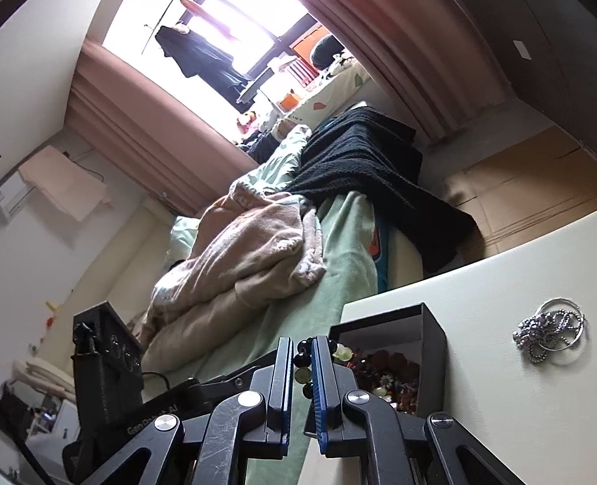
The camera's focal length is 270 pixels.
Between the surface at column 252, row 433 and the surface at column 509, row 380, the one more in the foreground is the surface at column 252, row 433.
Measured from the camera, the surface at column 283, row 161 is 44.6in away.
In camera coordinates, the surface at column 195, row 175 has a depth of 76.1in.
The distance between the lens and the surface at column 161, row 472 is 1.5in.
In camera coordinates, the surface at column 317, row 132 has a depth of 49.9in.
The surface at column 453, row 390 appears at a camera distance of 6.9in.
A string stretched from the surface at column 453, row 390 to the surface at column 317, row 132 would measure 50.4in.
